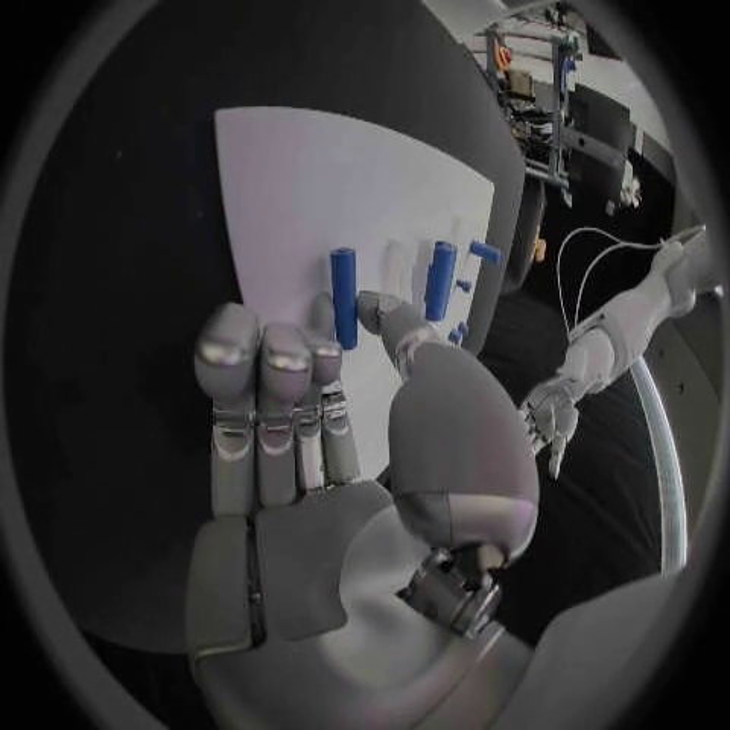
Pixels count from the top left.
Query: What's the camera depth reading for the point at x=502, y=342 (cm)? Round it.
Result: ~151 cm
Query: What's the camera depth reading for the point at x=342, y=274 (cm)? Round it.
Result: ~11 cm
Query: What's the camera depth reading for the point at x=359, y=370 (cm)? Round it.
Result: ~18 cm
